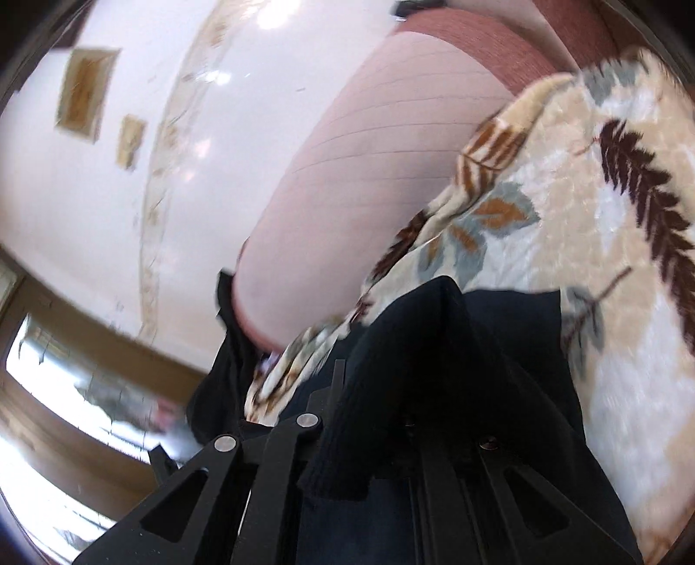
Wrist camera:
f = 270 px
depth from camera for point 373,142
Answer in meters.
Roughly 0.294 meters.
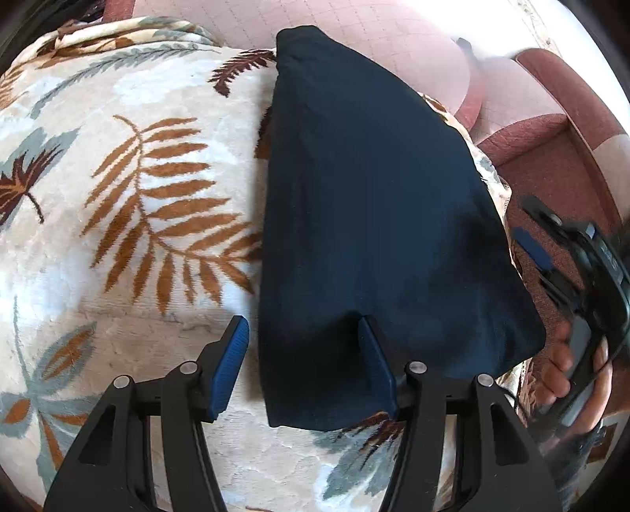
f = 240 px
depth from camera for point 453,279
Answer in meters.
Roughly 0.143 meters.
